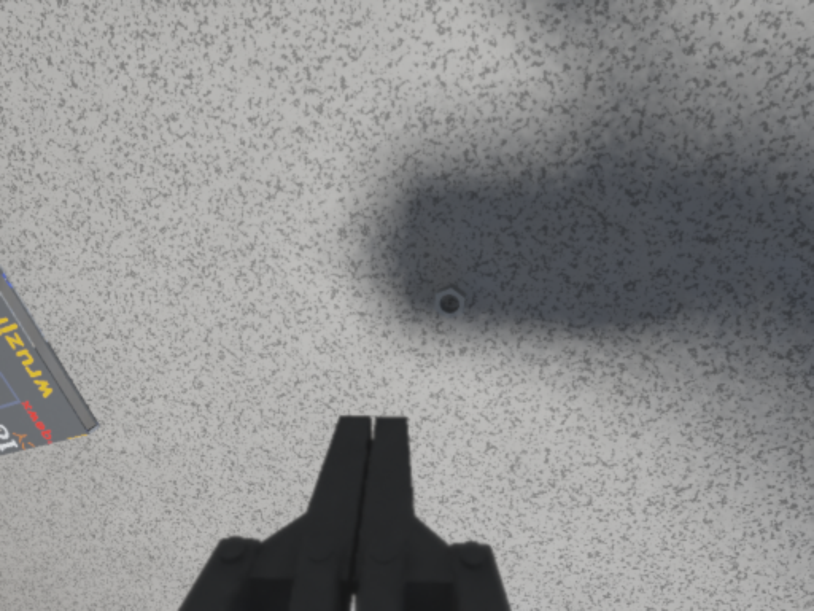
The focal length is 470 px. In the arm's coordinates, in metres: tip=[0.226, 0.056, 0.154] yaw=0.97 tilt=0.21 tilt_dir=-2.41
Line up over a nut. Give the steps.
Nut: at (444, 307)
Spot straight below the gripper: (435, 304)
Gap right in the picture ≈ 0.004 m
Gap up in the picture ≈ -0.002 m
Picture right, in the arm's axes = (cos(yaw), sin(yaw)) = (cos(0.97), sin(0.97)) = (0.565, 0.825)
Picture up, in the arm's axes = (-sin(yaw), cos(yaw)) = (-0.825, 0.565)
Move = gap right × picture right + gap up × picture up = 0.004 × (0.565, 0.825) + (-0.002) × (-0.825, 0.565) = (0.004, 0.002) m
Goal = tip + move = (0.226, 0.056) + (0.004, 0.002) = (0.230, 0.058) m
Length of the move = √(0.004² + 0.002²) = 0.004 m
Lined up to begin with (within 0.02 m)? 0.004 < 0.02, so yes
